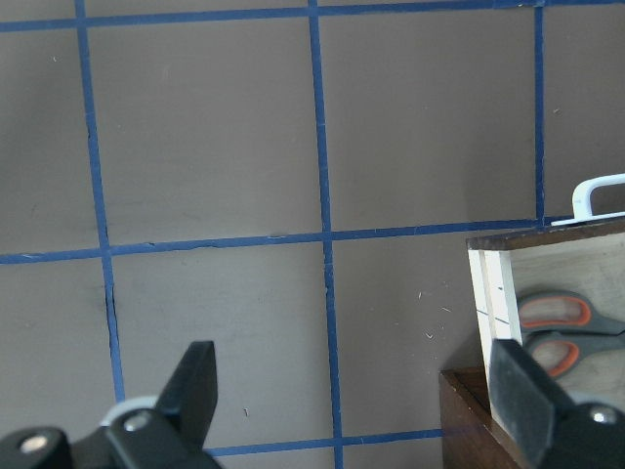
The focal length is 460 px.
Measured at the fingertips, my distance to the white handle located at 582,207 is 28.6 centimeters.
